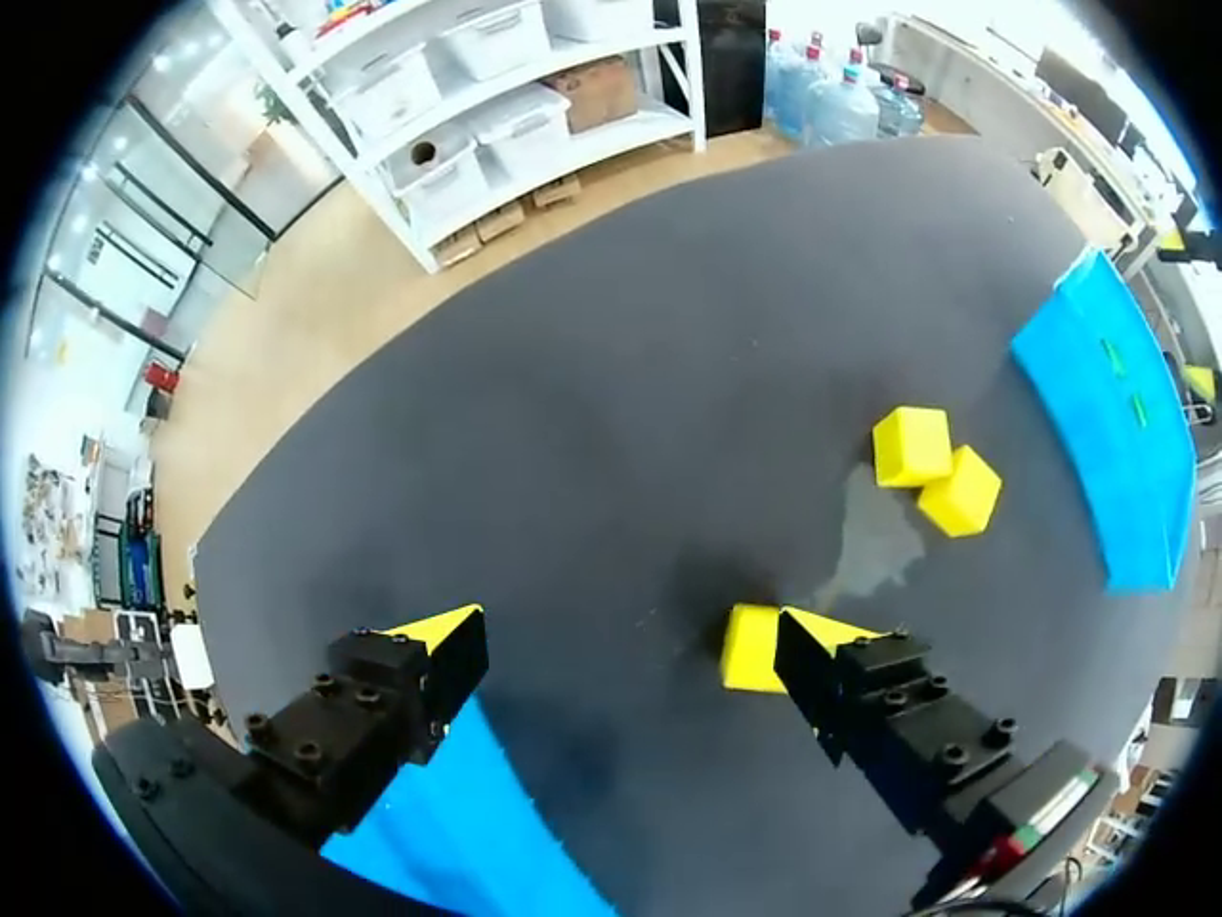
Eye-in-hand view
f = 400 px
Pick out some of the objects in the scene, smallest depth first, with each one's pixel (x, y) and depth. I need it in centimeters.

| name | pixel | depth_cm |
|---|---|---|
| white storage bin | [438, 174] | 87.3 |
| white metal shelf | [653, 121] | 109.4 |
| brown cardboard box | [459, 247] | 118.2 |
| brown cardboard box | [508, 216] | 118.4 |
| brown cardboard box | [566, 188] | 118.9 |

